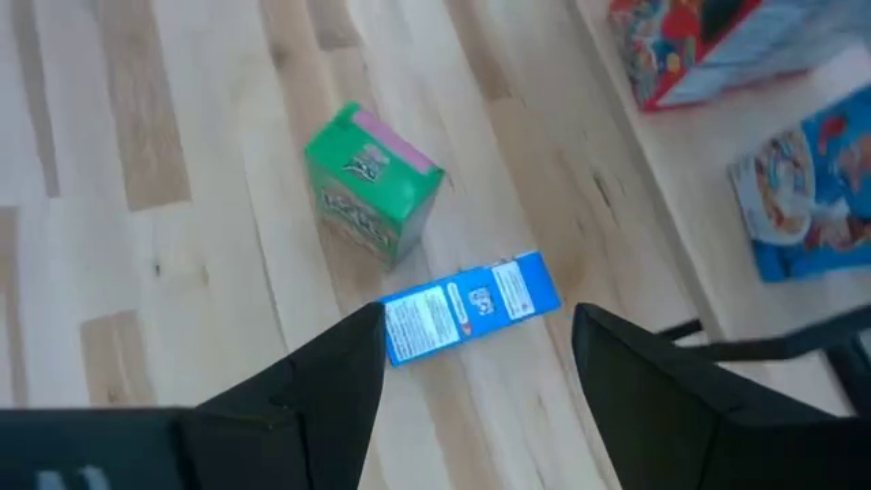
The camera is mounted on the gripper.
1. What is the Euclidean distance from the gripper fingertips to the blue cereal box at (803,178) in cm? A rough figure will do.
about 20 cm
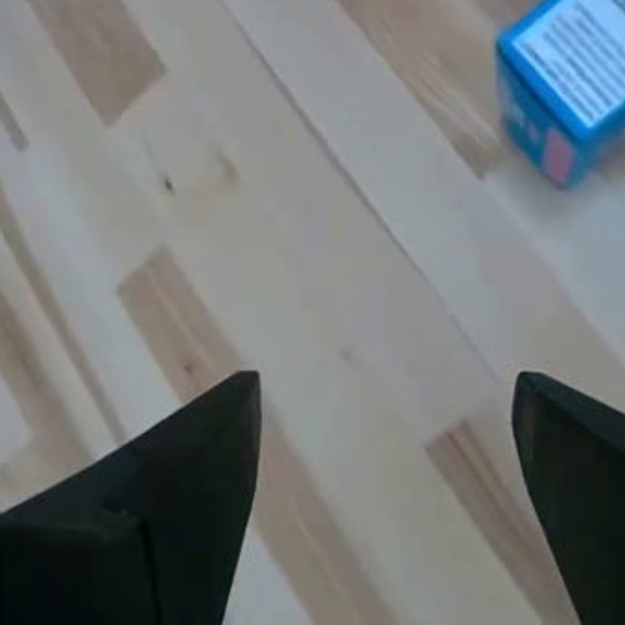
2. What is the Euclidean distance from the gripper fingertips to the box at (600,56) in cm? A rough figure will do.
about 13 cm
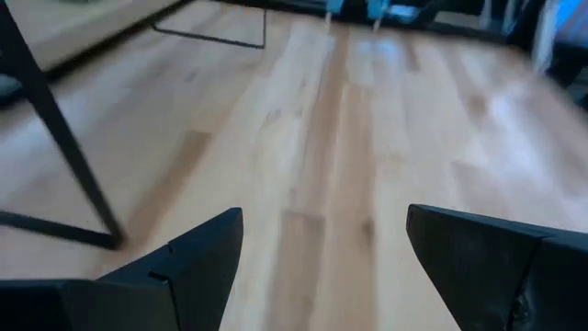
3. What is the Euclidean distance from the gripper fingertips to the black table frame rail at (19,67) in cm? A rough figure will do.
about 14 cm
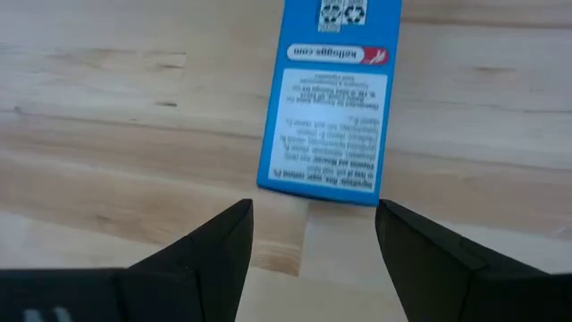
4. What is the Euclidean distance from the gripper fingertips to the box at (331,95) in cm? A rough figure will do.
about 4 cm
